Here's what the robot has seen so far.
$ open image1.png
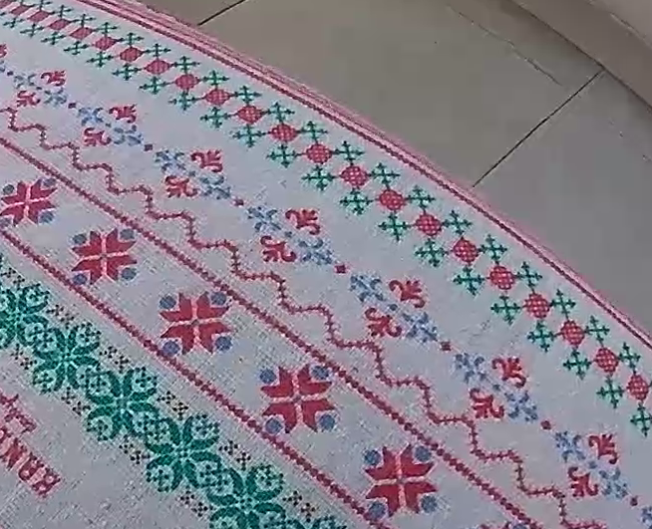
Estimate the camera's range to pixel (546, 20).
621 millimetres
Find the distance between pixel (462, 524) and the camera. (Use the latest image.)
123 millimetres
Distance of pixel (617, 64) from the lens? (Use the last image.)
583 millimetres
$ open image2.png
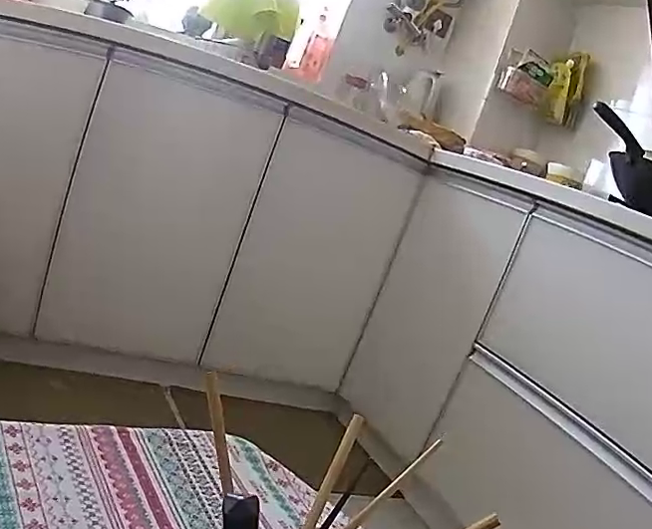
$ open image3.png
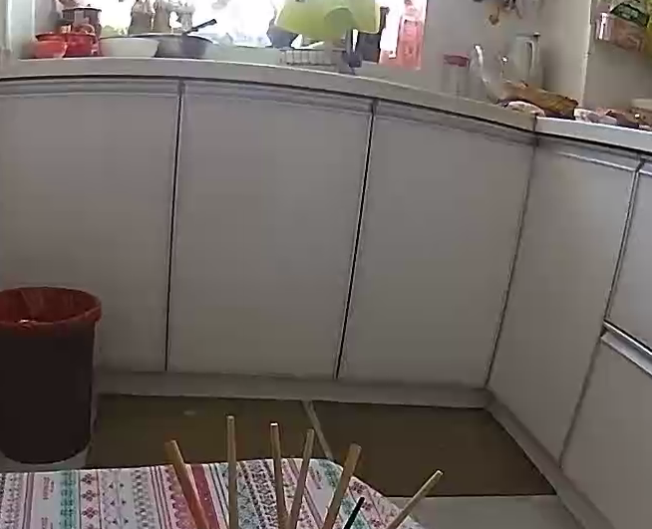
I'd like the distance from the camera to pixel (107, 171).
1235 millimetres
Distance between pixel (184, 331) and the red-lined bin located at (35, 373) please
404 millimetres
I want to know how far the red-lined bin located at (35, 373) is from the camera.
1020 millimetres
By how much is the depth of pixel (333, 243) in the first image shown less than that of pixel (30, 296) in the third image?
1041 millimetres
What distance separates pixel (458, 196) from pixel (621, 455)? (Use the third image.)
677 millimetres
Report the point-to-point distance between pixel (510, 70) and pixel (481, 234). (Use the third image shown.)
674 millimetres
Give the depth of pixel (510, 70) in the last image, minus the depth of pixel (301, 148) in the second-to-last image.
387 millimetres
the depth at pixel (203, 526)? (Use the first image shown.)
116 millimetres
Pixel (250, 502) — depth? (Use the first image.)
120 millimetres
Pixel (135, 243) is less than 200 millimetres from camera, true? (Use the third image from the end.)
Yes
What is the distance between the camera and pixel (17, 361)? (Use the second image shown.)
1254 millimetres
